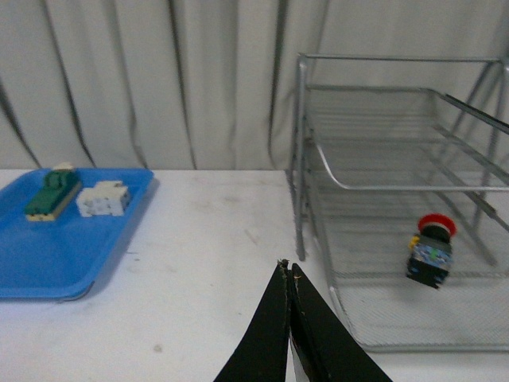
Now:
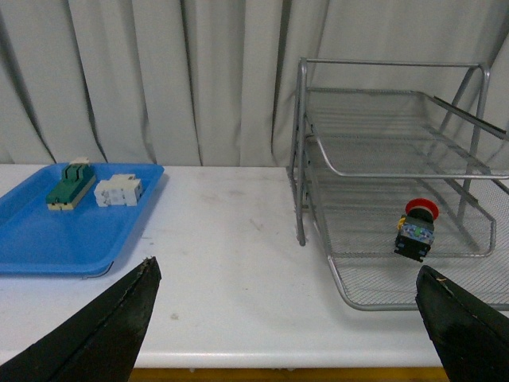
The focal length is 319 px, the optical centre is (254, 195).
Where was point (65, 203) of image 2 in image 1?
[45, 213]
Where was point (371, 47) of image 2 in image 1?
[376, 41]
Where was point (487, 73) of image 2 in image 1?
[507, 68]
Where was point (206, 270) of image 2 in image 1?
[195, 291]
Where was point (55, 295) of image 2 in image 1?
[26, 322]
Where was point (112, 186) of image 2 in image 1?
[96, 195]
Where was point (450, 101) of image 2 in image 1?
[464, 99]
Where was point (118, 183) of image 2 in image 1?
[102, 191]
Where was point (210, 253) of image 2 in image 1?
[200, 270]
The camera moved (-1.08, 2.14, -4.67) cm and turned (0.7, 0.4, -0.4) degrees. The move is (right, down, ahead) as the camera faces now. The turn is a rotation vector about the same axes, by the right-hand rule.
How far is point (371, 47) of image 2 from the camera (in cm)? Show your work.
In image 1: (376, 41)
Lens distortion: small
Corrected for the turn = (376, 41) rotated by (-0.7, -0.4, 0.4) degrees = (374, 47)
Disparity in x = 374 - 371 = 3 px, too small to triangulate
Depth by eye ≈ 59.5 cm
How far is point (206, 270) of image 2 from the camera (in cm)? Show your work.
In image 1: (195, 291)
Lens distortion: small
Corrected for the turn = (195, 291) rotated by (-0.7, -0.4, 0.4) degrees = (192, 295)
Disparity in y = 295 - 270 = 25 px
Pixels from centre = 295 - 195 = 100 px
Depth = (focal length · move down - pixels from centre · move ahead) / disparity = (319 · 2.14 - 100 · (-4.67)) / 25 = (682.66 - (-467)) / 25 = 1149.66 / 25 = 46.0 cm
